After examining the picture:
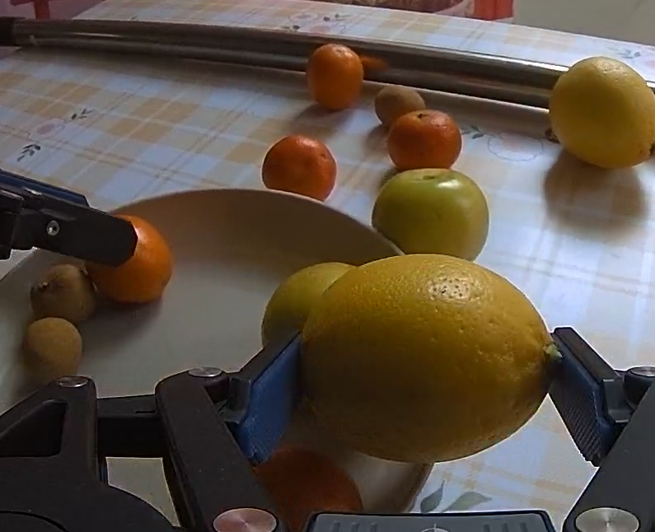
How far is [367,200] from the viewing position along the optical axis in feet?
1.005

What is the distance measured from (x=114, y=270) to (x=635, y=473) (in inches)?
8.55

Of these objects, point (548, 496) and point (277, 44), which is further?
point (277, 44)

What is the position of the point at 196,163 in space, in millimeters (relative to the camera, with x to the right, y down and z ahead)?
(-77, -58, 350)

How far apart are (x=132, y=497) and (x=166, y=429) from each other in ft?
0.065

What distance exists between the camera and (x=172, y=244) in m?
0.280

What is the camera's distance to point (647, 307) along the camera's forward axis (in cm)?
22.8

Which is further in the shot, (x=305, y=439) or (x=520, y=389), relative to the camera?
(x=305, y=439)

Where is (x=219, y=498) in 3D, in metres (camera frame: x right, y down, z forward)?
(-0.013, 0.027, 0.068)

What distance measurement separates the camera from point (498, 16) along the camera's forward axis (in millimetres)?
1172

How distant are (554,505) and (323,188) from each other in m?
0.179

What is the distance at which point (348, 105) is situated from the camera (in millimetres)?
373

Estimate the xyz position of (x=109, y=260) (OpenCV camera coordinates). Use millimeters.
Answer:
(-84, -1, 227)

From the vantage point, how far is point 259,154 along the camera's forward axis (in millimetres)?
348

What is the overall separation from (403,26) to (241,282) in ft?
0.998

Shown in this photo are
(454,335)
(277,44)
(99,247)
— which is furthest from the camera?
(277,44)

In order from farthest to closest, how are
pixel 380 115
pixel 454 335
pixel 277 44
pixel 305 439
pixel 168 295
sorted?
1. pixel 277 44
2. pixel 380 115
3. pixel 168 295
4. pixel 305 439
5. pixel 454 335

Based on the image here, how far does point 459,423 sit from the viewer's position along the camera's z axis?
118 millimetres

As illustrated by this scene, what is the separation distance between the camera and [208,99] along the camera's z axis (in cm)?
40.8

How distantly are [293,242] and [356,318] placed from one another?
0.476 feet

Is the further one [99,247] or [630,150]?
[630,150]

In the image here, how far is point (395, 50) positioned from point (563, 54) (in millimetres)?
137

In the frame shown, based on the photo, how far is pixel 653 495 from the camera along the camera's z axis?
6.0cm
